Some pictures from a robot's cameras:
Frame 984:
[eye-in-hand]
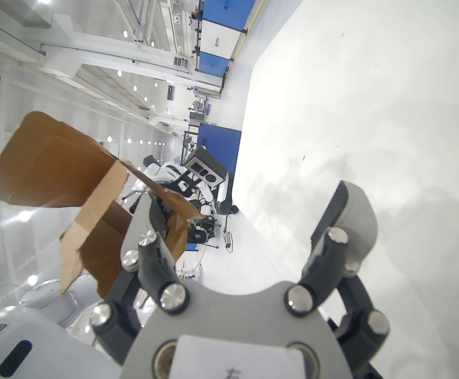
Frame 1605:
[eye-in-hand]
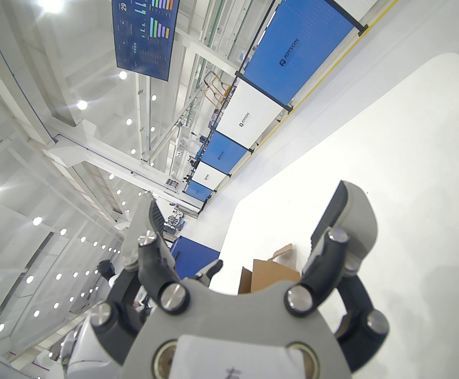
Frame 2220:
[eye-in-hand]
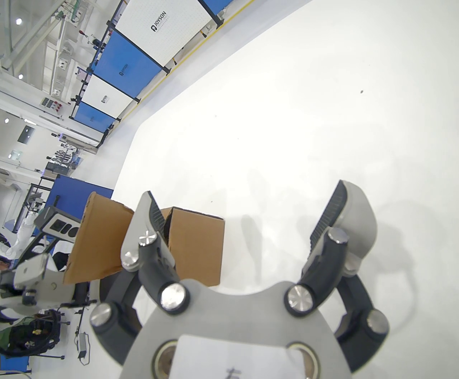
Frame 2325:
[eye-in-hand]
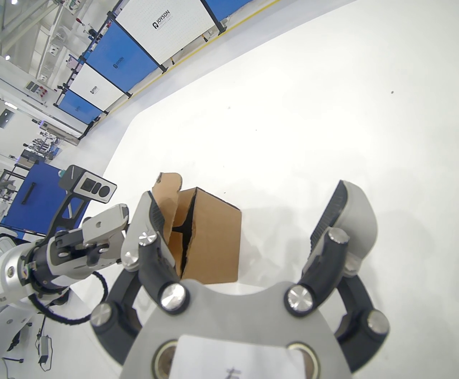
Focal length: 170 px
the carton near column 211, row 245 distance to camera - 0.16 m.
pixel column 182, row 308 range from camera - 0.05 m.
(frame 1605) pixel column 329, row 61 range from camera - 2.77 m.
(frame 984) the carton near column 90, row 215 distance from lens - 0.12 m.
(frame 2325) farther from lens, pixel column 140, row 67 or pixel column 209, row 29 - Pixel column 140, row 67.
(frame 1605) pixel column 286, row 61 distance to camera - 2.71 m.
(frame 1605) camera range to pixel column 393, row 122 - 0.37 m.
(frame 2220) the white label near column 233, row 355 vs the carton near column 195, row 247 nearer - The white label.
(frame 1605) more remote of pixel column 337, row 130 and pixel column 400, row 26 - Pixel column 400, row 26.
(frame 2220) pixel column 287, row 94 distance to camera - 0.26 m.
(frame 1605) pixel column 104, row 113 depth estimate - 4.24 m.
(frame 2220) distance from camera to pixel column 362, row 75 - 0.19 m.
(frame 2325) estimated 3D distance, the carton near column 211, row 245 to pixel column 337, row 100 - 0.23 m.
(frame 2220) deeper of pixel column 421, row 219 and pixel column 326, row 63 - Pixel column 326, row 63.
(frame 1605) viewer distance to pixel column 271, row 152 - 3.23 m.
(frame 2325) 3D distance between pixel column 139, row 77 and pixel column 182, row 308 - 4.90 m.
